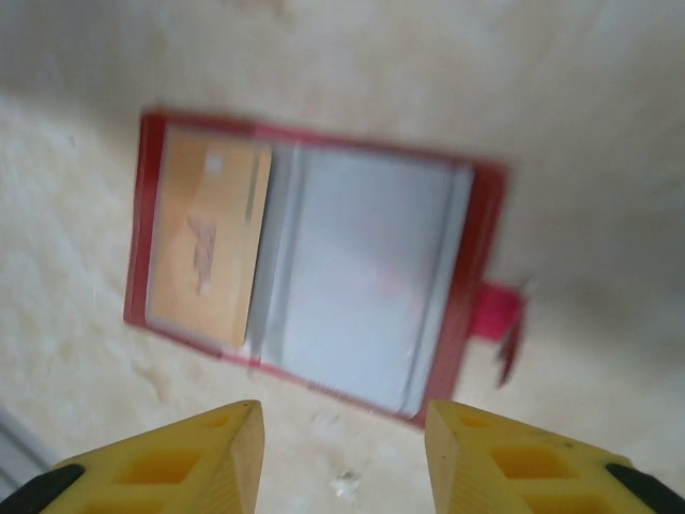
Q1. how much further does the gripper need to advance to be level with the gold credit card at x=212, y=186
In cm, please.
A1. 10.6

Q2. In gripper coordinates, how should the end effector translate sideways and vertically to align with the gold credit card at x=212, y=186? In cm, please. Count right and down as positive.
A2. -5.5, -2.3

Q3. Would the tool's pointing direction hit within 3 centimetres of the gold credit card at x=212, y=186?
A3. Nope

